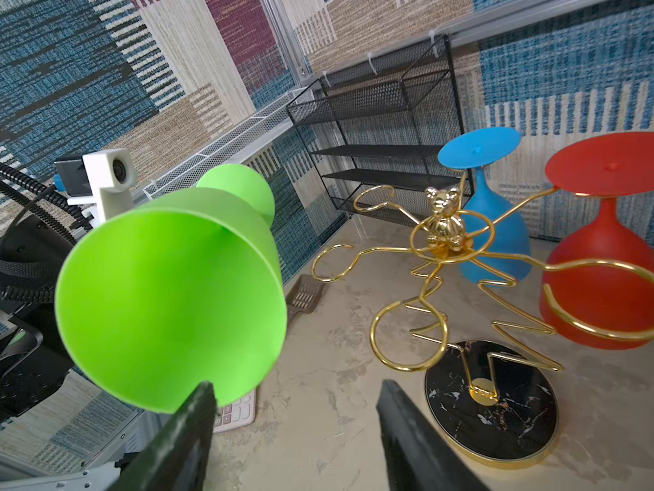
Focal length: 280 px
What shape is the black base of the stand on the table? Round, like a disc
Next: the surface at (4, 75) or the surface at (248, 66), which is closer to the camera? surface at (4, 75)
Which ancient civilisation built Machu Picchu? Machu Picchu was built by the Inca.
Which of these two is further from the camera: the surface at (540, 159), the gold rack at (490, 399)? surface at (540, 159)
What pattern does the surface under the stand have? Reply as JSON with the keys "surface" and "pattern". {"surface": "tabletop", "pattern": "marbled"}
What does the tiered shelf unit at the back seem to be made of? Metal mesh
